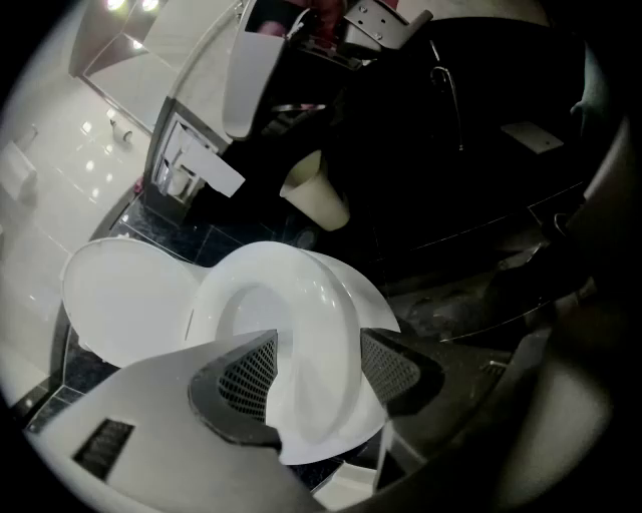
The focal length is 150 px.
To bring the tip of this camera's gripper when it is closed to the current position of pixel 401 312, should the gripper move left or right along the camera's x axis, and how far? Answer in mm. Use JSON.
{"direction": "right", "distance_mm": 256}

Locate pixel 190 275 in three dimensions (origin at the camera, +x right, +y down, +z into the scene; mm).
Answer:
(-390, 61, 376)

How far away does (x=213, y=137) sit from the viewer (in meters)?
0.29

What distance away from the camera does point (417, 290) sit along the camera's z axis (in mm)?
434

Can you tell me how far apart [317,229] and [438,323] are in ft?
2.25

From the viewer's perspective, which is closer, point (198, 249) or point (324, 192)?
point (324, 192)

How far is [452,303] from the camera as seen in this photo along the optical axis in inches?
13.99

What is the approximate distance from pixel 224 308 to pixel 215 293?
0.142ft

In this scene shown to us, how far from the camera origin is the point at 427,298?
40.6 cm

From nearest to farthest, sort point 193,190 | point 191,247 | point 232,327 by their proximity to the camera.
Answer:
point 232,327, point 193,190, point 191,247

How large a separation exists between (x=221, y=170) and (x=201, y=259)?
48.1 cm

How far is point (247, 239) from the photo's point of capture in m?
0.90

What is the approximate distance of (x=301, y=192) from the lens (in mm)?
550

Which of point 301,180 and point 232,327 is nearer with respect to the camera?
point 232,327

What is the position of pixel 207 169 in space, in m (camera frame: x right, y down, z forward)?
(-0.326, -0.248, 0.349)

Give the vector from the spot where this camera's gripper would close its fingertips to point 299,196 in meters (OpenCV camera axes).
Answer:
(-0.086, -0.282, 0.461)

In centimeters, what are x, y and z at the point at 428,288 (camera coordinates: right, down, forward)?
(34.6, 10.5, 41.5)

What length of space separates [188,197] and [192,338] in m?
0.48

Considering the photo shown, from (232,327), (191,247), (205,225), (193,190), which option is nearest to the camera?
(232,327)

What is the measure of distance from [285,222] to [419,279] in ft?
2.95

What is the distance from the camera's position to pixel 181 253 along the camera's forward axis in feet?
1.82

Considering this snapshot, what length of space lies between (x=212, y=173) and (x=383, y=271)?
2.126 feet

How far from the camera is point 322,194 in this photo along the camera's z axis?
57.2 centimetres

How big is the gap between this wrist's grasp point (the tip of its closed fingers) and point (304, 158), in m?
0.76

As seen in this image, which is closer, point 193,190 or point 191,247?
point 193,190

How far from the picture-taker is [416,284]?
44.4cm

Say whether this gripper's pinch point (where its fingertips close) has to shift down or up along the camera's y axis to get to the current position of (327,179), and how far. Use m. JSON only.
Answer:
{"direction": "up", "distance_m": 0.348}
